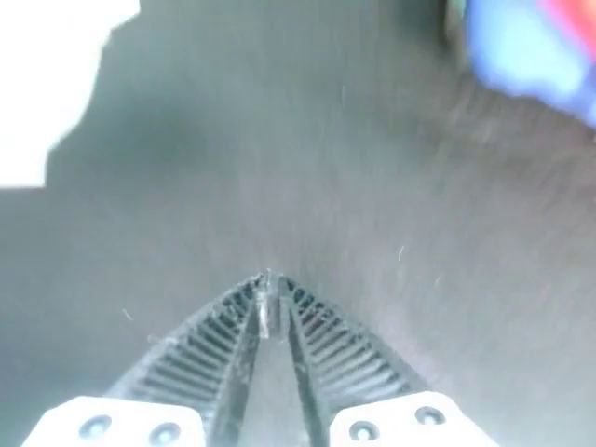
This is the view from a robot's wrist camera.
the point at x=381, y=95 depth (from camera): 211 millimeters
the point at x=511, y=261 to the white shirt at x=47, y=84 straight line: 245 millimeters
excess range of the point at x=542, y=108 relative to the white shirt at x=47, y=84: 38 millimeters
distance between the point at x=275, y=264 and the point at x=381, y=95: 100 millimeters
which nearer the point at x=30, y=45 or the point at x=457, y=391: the point at x=30, y=45
the point at x=514, y=359 range from camera: 232 millimeters
